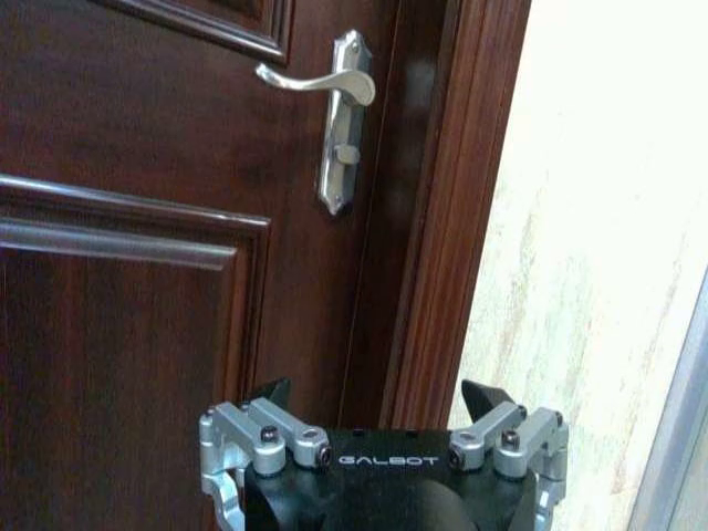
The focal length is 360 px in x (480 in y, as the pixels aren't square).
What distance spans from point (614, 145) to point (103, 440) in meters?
0.647

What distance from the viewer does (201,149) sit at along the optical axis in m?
0.362

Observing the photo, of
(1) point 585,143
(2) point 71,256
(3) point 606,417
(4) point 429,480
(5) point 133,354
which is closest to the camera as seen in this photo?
(4) point 429,480

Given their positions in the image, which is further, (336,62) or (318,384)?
(318,384)

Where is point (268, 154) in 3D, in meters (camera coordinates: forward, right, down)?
(0.386, -0.099, -0.093)

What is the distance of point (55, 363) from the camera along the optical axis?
0.353m

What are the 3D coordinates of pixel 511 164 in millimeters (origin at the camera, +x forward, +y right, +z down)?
(386, 163, -85)

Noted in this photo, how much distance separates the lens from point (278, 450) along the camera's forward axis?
12.7 cm

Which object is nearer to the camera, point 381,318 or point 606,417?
point 381,318

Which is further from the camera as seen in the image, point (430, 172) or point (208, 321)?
point (208, 321)

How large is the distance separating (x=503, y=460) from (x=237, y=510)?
106mm

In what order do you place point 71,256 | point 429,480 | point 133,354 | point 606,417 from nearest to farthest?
point 429,480
point 71,256
point 133,354
point 606,417

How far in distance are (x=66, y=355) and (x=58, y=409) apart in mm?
46

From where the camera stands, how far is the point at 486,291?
407mm

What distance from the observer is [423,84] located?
0.365 m

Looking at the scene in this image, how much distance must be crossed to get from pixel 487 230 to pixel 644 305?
0.328 m

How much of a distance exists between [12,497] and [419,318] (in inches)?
17.21

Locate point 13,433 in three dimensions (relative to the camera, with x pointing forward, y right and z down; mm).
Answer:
(353, -342, 121)

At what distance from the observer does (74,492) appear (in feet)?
1.268

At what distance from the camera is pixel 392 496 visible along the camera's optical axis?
112 millimetres

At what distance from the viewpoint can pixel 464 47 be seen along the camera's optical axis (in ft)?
1.081

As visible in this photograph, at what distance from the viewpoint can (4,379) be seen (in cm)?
34.1

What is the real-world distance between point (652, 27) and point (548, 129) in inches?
6.96
